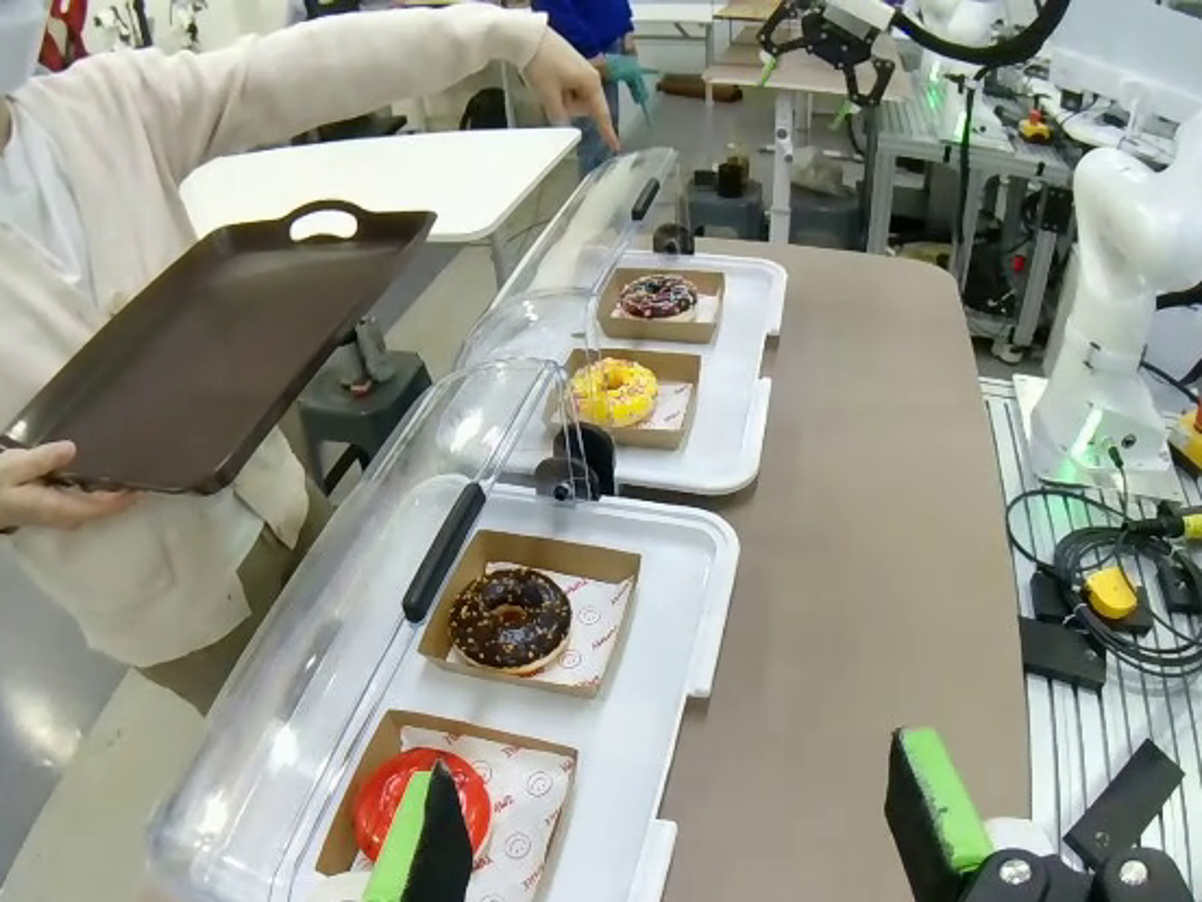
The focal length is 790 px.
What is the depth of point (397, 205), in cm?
130.5
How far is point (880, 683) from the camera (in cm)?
56.3
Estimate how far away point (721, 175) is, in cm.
250.3
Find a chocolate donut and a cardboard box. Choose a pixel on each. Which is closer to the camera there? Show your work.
Chocolate donut: pixel (510, 622), depth: about 58.7 cm
Cardboard box: pixel (695, 332), depth: about 87.6 cm
Compare the depths: 58.7 < 87.6
Answer: chocolate donut
